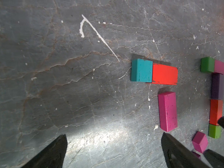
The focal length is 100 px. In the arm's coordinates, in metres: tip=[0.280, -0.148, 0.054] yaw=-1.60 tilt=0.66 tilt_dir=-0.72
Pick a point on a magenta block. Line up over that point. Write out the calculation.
Magenta block: pixel (219, 67)
Spot straight below the gripper: (100, 126)
Gap right in the picture ~ 0.303 m
Gap up in the picture ~ 0.094 m
Picture right, in the arm's axes = (cos(yaw), sin(yaw)) = (cos(-1.60), sin(-1.60)) = (-0.029, -1.000)
Picture up, in the arm's axes = (-sin(yaw), cos(yaw)) = (1.000, -0.029)
Move = gap right * picture right + gap up * picture up = 0.303 * (-0.029, -1.000) + 0.094 * (1.000, -0.029) = (0.085, -0.306) m
New position = tip + move = (0.280, -0.148) + (0.085, -0.306) = (0.365, -0.454) m
Distance to move = sqrt(0.085**2 + (-0.306)**2) = 0.318 m
Already lined up (within 0.02 m)? 0.318 >= 0.02, so no
